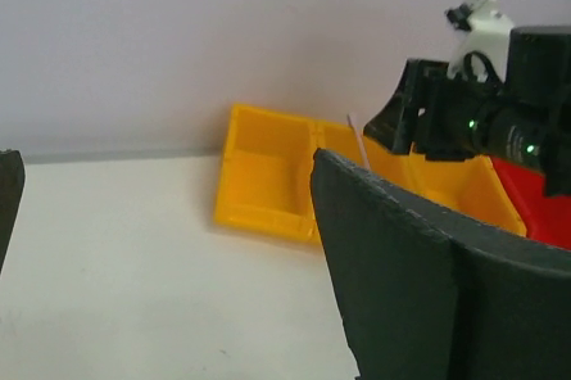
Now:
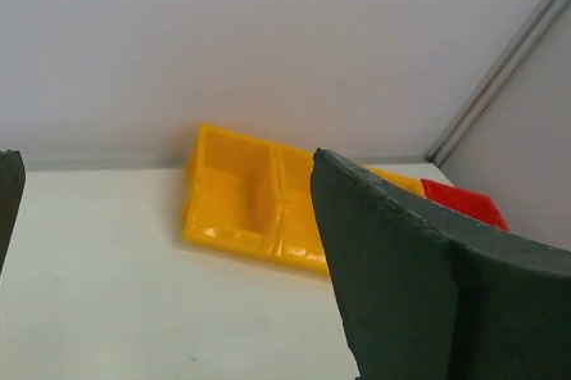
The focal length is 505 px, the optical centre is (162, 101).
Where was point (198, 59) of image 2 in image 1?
[220, 35]
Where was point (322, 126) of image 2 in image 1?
[371, 99]
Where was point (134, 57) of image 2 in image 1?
[151, 37]
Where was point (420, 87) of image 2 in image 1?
hidden
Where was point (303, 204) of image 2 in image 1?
hidden
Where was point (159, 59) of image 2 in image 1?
[179, 38]
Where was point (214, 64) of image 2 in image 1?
[239, 39]
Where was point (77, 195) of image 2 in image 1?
[107, 185]
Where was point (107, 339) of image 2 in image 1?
[133, 328]
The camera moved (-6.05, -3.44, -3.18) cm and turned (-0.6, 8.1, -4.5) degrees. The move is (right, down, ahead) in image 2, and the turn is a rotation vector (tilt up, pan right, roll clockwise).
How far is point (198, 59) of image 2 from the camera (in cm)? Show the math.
Same point in image 1: (220, 35)
Lens distortion: small
Corrected for the turn = (220, 35) rotated by (0.6, -8.1, 4.5) degrees = (154, 32)
Shift in x = 154 − 198 = -44 px
Pixels from centre = 154 − 162 = -8 px
Depth = (focal length × move right − pixels from centre × move ahead) ÷ shift = (505 × (-6.05) − (-8) × (-3.18)) ÷ (-44) = (-3055.25 − 25.44) ÷ (-44) = -3080.69 ÷ (-44) = 70.0 cm
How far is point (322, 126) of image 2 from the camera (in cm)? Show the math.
Same point in image 1: (371, 99)
Lens distortion: small
Corrected for the turn = (371, 99) rotated by (0.6, -8.1, 4.5) degrees = (291, 107)
Shift in x = 291 − 322 = -31 px
Pixels from centre = 291 − 162 = 129 px
Depth = (focal length × move right − pixels from centre × move ahead) ÷ shift = (505 × (-6.05) − 129 × (-3.18)) ÷ (-31) = (-3055.25 − (-410.22)) ÷ (-31) = -2645.03 ÷ (-31) = 85.3 cm
